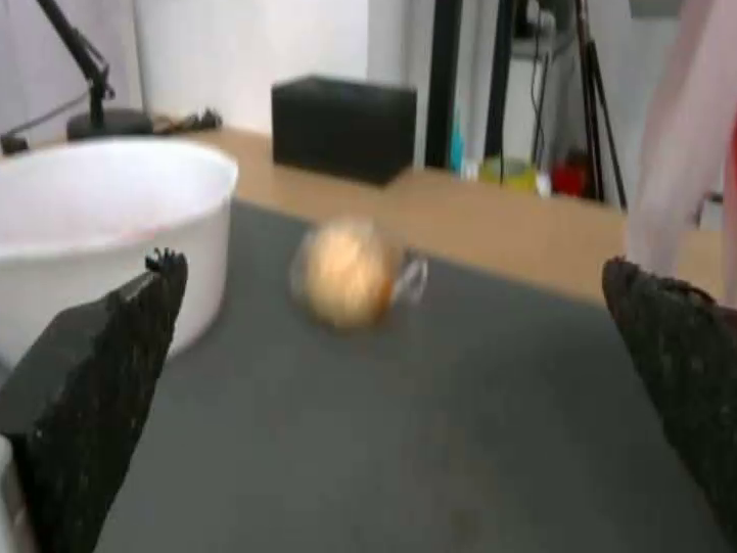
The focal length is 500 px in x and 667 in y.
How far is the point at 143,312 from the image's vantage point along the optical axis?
0.103 meters

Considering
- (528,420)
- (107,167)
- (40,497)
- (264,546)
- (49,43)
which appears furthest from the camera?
(49,43)

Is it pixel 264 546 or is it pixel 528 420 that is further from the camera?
pixel 528 420

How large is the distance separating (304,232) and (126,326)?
526 mm

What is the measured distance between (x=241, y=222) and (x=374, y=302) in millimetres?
267

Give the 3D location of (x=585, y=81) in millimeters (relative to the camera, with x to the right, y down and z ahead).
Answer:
(1096, -740, 2547)

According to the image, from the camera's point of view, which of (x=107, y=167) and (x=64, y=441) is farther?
(x=107, y=167)

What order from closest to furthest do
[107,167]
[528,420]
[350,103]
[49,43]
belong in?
[528,420] < [107,167] < [350,103] < [49,43]

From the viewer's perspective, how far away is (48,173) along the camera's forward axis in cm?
47.5

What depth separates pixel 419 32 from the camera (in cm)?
101.9

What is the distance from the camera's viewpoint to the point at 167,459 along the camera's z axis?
34.2 cm

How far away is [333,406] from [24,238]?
31.3cm

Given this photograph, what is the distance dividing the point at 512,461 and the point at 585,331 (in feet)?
0.557

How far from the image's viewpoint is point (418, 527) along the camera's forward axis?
30.6 cm

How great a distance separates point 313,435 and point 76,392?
29.2 cm

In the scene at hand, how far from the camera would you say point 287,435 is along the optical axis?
1.186 feet

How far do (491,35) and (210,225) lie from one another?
1.205 m

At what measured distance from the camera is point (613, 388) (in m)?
0.410

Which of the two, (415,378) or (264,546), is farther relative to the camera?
(415,378)

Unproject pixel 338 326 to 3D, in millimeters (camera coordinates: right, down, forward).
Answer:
(-27, 35, 461)

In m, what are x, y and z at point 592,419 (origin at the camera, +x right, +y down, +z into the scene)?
(0.169, 0.081, 0.382)

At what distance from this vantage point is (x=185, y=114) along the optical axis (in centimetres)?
105.2

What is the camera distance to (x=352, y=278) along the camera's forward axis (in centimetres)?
43.1
